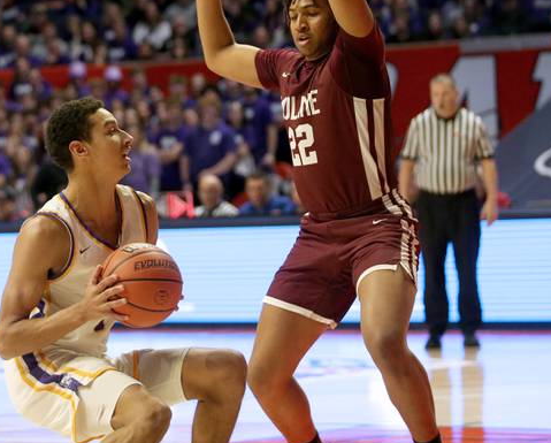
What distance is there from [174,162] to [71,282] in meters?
12.0

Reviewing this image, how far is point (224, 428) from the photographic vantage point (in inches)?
196

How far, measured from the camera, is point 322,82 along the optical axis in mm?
5500

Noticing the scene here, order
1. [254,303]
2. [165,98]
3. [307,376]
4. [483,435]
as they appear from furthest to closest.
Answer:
1. [165,98]
2. [254,303]
3. [307,376]
4. [483,435]

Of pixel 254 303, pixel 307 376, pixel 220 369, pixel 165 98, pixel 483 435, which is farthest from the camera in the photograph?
pixel 165 98

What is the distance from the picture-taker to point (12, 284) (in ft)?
15.5

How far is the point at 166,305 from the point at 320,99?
1102 mm

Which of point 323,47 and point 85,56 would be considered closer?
point 323,47

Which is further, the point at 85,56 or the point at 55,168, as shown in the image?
the point at 85,56

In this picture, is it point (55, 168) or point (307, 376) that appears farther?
point (55, 168)

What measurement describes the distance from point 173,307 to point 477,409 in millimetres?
4127

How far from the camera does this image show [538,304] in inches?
537

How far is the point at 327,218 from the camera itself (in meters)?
5.60

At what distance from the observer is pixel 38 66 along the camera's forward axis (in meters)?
21.2

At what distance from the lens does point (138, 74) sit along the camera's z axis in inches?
747

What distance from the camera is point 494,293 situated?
45.3ft

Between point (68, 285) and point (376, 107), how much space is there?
133cm

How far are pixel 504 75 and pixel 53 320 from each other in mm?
14470

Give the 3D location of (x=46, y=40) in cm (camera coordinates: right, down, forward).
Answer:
(-329, -260, 2197)

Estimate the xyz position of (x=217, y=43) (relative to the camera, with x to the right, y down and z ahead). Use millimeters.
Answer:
(-225, -699, 6012)

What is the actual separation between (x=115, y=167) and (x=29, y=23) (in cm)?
1859

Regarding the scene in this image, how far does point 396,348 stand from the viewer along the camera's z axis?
5208mm

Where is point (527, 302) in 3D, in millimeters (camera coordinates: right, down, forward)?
(2226, 711, 13681)
